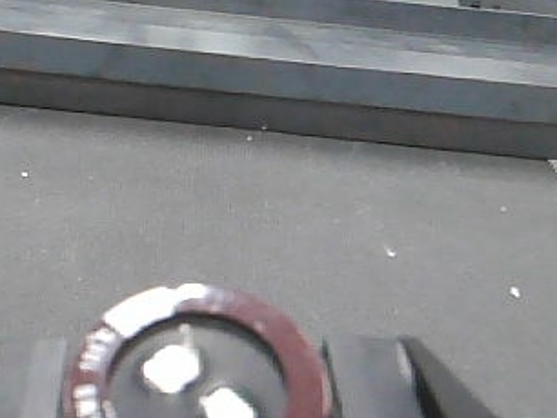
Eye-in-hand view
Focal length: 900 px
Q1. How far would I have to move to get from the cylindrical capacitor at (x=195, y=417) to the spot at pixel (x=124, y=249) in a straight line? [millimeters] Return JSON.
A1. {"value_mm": 589}

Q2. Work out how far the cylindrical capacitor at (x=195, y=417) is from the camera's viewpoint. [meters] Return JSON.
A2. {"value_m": 0.097}

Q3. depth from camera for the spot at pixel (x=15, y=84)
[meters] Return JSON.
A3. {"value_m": 0.815}

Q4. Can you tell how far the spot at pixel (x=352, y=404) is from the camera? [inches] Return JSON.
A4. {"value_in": 4.0}

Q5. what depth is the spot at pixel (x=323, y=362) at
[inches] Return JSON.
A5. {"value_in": 4.2}

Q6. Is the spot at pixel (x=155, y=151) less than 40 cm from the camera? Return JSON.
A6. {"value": false}

